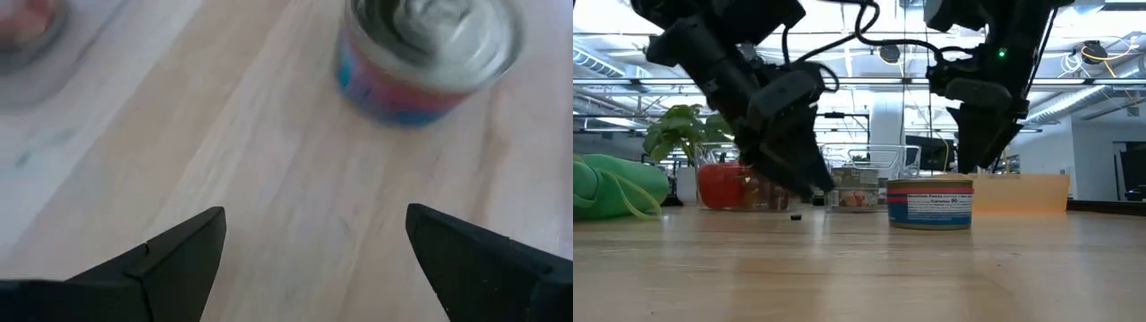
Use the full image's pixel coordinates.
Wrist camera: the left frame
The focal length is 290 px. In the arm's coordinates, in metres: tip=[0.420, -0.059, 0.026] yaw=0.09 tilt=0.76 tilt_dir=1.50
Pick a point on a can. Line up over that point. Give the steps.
Can: at (428, 49)
Where the gripper would land: (301, 229)
Error right in the picture ≈ 0.050 m
Error up in the picture ≈ 0.072 m
Picture right, in the arm's axes = (cos(yaw), sin(yaw)) = (cos(0.09), sin(0.09)) = (0.996, 0.090)
Picture up, in the arm's axes = (-sin(yaw), cos(yaw)) = (-0.090, 0.996)
Move = error right × picture right + error up × picture up = 0.050 × (0.996, 0.090) + 0.072 × (-0.090, 0.996) = (0.043, 0.076) m
New position = tip + move = (0.420, -0.059) + (0.043, 0.076) = (0.463, 0.017) m
Distance to move = √(0.043² + 0.076²) = 0.087 m
Already lined up (within 0.02 m)? 0.087 ≥ 0.02, so no
